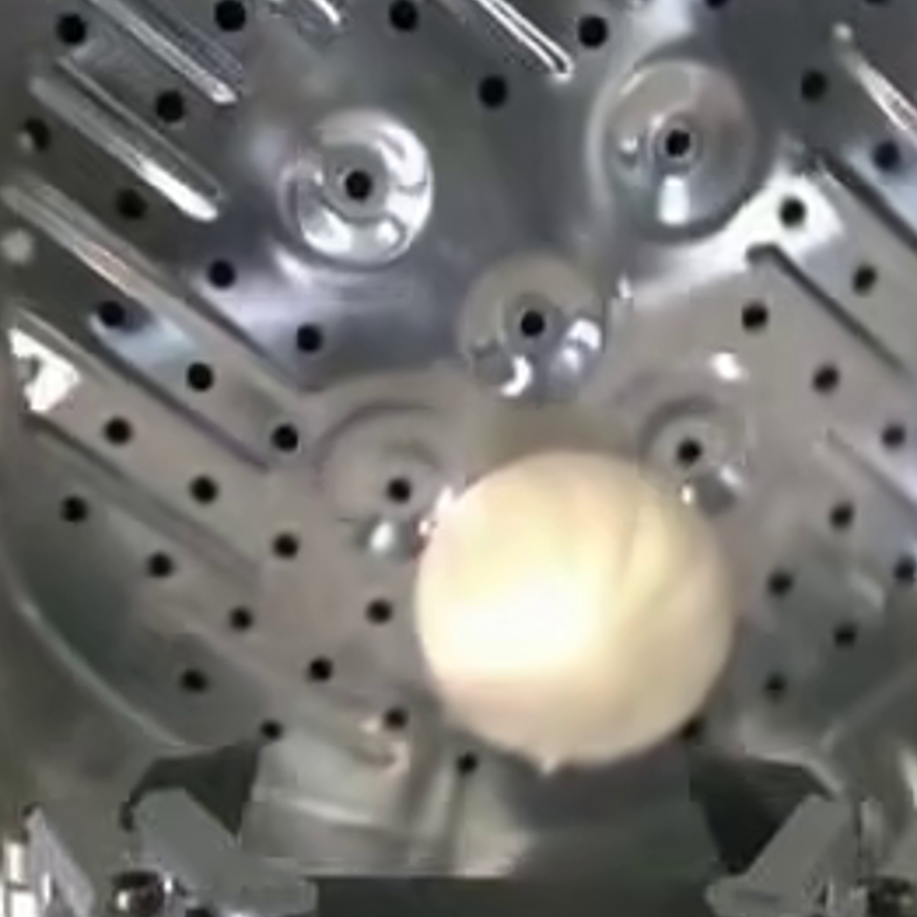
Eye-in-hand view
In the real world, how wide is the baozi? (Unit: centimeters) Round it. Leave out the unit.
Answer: 7
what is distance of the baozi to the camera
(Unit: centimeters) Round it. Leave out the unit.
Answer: 25
